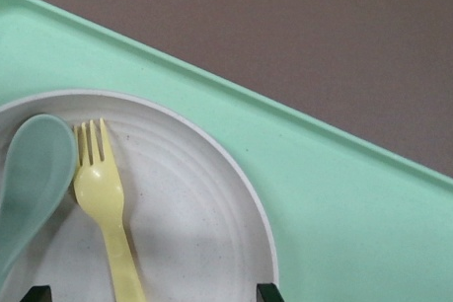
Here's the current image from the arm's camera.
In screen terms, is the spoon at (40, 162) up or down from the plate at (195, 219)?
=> up
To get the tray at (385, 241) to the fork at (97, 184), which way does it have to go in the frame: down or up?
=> up
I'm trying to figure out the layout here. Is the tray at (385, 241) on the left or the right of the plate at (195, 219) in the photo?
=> right
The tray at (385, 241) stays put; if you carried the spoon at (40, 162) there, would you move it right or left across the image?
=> right
